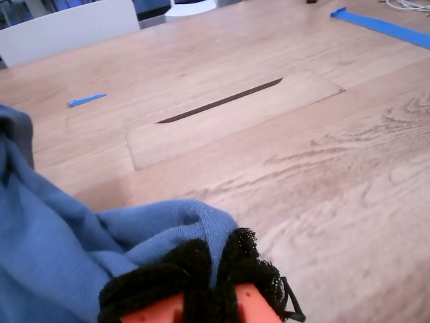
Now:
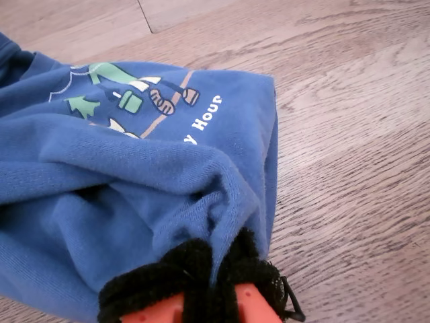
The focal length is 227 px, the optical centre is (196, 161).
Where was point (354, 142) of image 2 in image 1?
[342, 305]
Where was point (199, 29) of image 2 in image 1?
[178, 167]
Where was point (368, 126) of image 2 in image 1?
[353, 283]
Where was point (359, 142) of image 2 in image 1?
[347, 307]
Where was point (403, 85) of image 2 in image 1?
[378, 230]
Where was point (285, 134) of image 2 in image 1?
hidden
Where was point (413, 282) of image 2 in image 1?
out of view
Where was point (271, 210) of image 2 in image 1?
out of view
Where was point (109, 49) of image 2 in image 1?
[93, 186]
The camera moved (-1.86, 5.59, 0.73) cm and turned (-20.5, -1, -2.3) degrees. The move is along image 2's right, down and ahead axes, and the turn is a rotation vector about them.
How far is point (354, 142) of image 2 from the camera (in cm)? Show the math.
Match in image 1: (342, 305)
Lens distortion: small
Corrected for the turn = (342, 305) rotated by (20.5, 1, 2.3) degrees = (323, 214)
Shift in y = 214 − 142 = 72 px
Pixels from centre = 214 − 161 = 53 px
Depth = (focal length × move down − pixels from centre × move ahead) / shift = (227 × 5.59 − 53 × 0.73) / 72 = (1268.93 − 38.69) / 72 = 1230.24 / 72 = 17.1 cm
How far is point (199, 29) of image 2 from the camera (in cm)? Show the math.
Match in image 1: (178, 167)
Lens distortion: small
Corrected for the turn = (178, 167) rotated by (20.5, 1, 2.3) degrees = (183, 82)
Shift in y = 82 − 29 = 53 px
Pixels from centre = 82 − 161 = -79 px
Depth = (focal length × move down − pixels from centre × move ahead) / shift = (227 × 5.59 − (-79) × 0.73) / 53 = (1268.93 − (-57.67)) / 53 = 1326.6 / 53 = 25.0 cm
